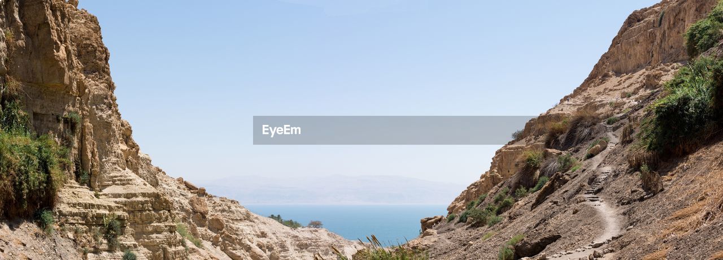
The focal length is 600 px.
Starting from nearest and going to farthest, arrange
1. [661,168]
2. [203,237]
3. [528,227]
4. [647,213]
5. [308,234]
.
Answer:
[647,213] → [661,168] → [528,227] → [203,237] → [308,234]

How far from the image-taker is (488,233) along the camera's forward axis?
23641mm

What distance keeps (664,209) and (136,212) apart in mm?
16181

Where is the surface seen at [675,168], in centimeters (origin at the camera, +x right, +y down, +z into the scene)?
(840, 103, 1605)

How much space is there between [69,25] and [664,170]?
2080cm

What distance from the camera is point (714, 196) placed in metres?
11.7

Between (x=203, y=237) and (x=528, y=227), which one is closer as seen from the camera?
(x=528, y=227)

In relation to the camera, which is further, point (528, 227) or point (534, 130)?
point (534, 130)

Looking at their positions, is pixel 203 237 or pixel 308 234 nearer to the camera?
pixel 203 237

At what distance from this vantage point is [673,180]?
15.4m

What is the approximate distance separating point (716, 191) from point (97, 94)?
798 inches

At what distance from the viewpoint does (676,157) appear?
55.1 ft

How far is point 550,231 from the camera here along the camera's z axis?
1753 centimetres

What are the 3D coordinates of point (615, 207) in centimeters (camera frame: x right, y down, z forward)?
(719, 218, 1697)

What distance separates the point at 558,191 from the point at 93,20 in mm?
19355

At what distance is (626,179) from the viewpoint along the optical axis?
18469 mm

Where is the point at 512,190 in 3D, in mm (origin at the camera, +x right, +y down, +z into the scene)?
(7754, 3116, 30812)

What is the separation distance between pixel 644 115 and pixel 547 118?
46.5 feet

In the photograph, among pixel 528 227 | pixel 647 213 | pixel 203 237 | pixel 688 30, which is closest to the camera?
pixel 647 213

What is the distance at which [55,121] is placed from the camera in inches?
731

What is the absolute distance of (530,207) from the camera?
2481cm

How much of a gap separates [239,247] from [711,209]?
32.5 metres

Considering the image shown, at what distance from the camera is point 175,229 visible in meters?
22.1
